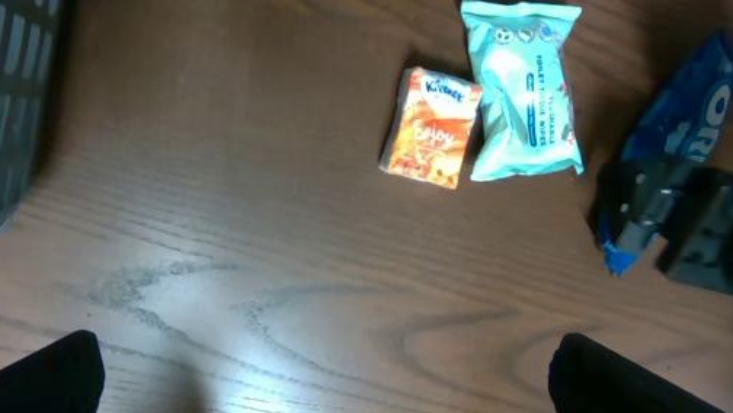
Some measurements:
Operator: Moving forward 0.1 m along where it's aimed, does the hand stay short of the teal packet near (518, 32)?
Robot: yes
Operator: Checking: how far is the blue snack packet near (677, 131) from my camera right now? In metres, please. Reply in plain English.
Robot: In this image, the depth of the blue snack packet near (677, 131) is roughly 0.349 m.
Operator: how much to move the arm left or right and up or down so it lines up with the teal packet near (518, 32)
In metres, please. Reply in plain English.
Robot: Lining the jaws up with the teal packet near (518, 32) requires a translation of 0.129 m to the right and 0.031 m up.
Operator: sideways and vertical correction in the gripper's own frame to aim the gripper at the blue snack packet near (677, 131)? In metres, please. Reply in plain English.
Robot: The sideways and vertical offset from the gripper's axis to the blue snack packet near (677, 131) is 0.264 m to the right and 0.040 m down.
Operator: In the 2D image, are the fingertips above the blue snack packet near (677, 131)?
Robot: No.
